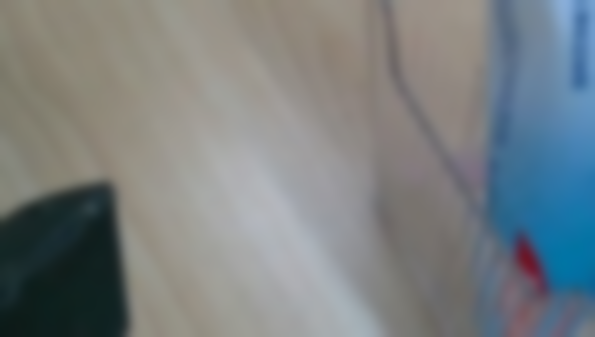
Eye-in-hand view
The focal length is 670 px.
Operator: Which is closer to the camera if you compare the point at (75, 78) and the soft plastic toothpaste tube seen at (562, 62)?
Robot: The soft plastic toothpaste tube seen at (562, 62) is closer to the camera.
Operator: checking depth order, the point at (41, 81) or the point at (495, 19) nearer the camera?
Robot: The point at (495, 19) is closer to the camera.
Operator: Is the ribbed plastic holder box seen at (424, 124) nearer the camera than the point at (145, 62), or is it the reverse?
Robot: The ribbed plastic holder box seen at (424, 124).
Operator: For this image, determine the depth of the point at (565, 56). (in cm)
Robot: Somewhere near 14.5 cm.
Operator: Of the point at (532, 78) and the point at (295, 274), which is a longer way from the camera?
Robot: I think the point at (295, 274).
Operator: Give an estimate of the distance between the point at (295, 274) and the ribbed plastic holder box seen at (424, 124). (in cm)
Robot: Best guess: 9.2 cm.
